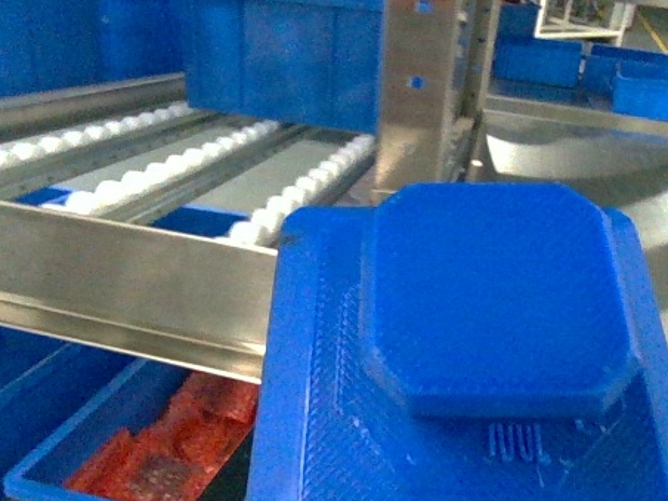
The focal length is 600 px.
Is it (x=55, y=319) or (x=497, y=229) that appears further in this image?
(x=55, y=319)

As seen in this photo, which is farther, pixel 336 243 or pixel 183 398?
pixel 183 398

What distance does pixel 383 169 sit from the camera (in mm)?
461

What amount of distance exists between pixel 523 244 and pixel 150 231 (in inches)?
14.26

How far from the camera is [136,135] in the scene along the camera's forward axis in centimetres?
80.0

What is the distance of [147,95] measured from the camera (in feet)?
3.10

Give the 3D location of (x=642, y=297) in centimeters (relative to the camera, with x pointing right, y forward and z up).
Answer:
(3.5, 6.5, -0.5)

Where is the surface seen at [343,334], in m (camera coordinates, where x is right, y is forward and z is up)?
(0.001, 0.066, -0.009)

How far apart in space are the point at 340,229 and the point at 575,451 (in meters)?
0.04

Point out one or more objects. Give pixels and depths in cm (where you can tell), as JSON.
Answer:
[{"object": "blue bin", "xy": [101, 485]}, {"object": "bottom shelf", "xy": [129, 175], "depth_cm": 56.7}]

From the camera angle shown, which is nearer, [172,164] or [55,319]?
[55,319]

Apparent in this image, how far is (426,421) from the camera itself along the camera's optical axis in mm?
59

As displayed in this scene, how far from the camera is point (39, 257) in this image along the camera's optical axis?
0.44 m

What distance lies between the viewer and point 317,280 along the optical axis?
0.07 meters

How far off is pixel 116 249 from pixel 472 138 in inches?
27.25

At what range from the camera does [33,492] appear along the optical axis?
2.238ft

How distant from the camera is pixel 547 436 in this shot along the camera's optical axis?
0.191ft
